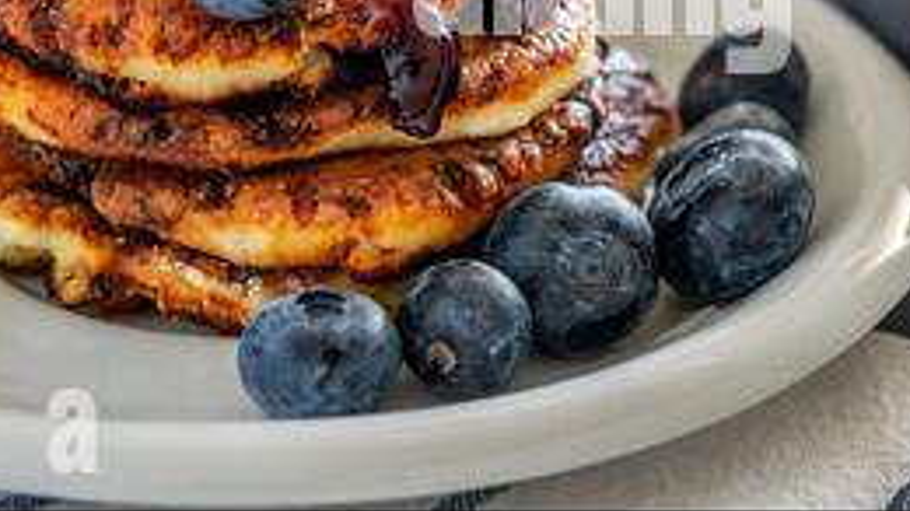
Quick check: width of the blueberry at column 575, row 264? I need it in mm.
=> 20 millimetres
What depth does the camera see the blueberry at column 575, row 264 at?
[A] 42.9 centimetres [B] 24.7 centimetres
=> A
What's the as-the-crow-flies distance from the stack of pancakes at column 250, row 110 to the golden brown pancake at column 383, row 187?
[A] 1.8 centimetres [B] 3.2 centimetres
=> A
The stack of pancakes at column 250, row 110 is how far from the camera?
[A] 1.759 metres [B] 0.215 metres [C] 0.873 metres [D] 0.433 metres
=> D
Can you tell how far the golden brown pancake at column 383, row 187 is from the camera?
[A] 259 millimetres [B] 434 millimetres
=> B
